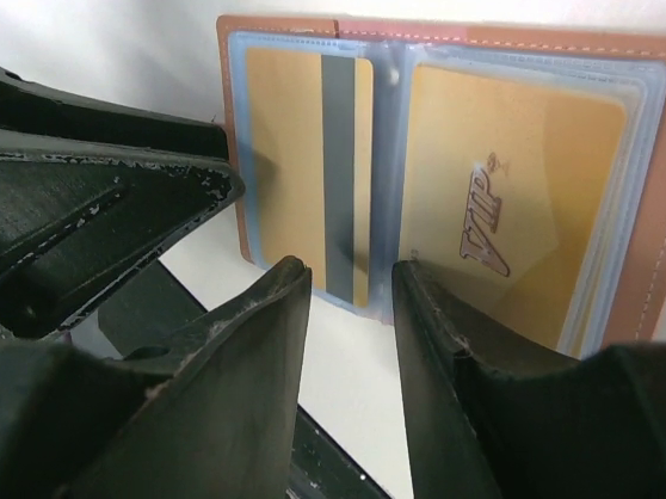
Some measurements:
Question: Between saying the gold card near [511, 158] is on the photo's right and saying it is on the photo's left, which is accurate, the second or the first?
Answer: The first.

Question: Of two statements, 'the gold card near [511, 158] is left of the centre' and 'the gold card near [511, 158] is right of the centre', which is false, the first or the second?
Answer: The first.

